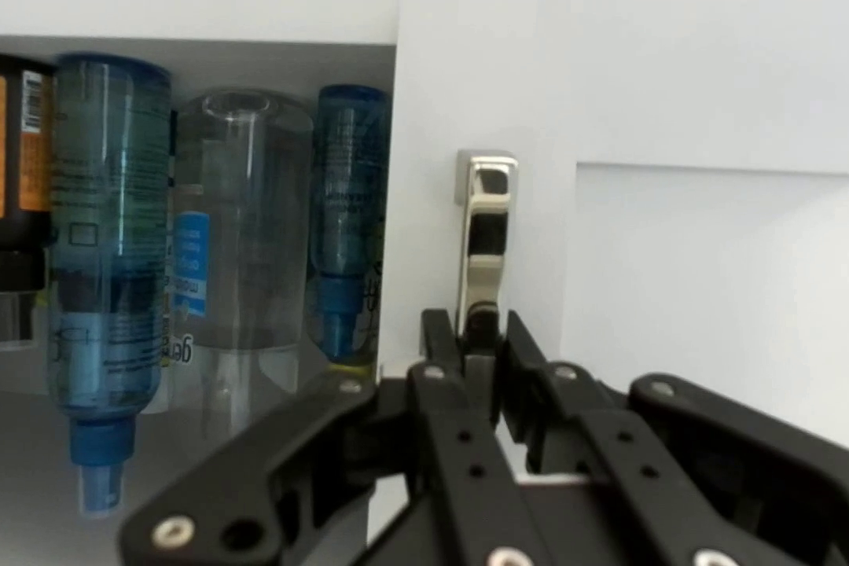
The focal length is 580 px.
Interpolating halfway from the shiny handle toward the tall blue bottle at (108, 174), is the new point to the right or left of where you started?
a) right
b) left
Answer:
b)
If the two objects were slid sideways until they lined up along the camera's line of sight, which would block the other from view, the shiny handle or the small blue bottle at (350, 180)?
a) the shiny handle
b) the small blue bottle
Answer:
a)
With left and right reversed by mistake, which of the shiny handle or the small blue bottle at (350, 180) would be picked as 'the one on the left'?
a) the shiny handle
b) the small blue bottle
Answer:
a)
Which vertical edge of the picture, left or right, is furthest from the tall blue bottle at (108, 174)?
a) left
b) right
Answer:
b)
